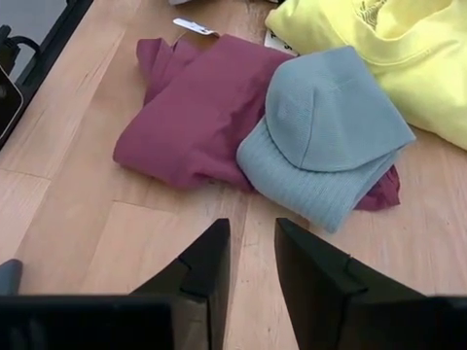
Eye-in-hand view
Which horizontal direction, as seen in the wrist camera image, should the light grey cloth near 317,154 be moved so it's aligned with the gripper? left
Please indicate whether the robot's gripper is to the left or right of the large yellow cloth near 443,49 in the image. left
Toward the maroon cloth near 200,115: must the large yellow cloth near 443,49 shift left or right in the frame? left
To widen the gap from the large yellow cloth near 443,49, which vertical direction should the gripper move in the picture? down
